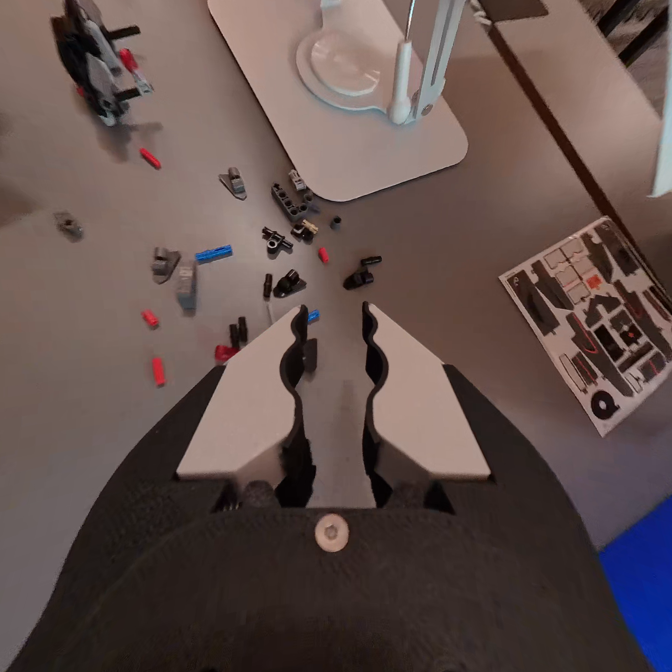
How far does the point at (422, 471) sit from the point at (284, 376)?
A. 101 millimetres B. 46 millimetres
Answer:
B
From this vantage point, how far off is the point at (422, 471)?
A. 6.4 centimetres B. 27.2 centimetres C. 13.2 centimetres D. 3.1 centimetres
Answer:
A
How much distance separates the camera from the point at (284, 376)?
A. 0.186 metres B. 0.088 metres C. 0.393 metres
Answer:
B
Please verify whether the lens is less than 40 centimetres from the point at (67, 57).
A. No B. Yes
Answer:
B
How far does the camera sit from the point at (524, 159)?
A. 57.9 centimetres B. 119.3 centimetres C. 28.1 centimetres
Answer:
C
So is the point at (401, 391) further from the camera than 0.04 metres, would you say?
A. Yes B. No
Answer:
A
